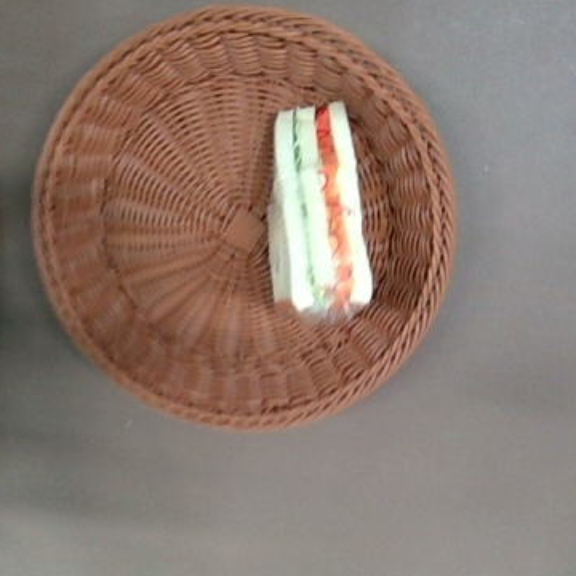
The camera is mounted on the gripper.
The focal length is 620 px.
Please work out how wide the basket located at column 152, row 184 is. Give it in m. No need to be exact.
0.29 metres.
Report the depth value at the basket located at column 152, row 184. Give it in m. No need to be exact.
0.46 metres.
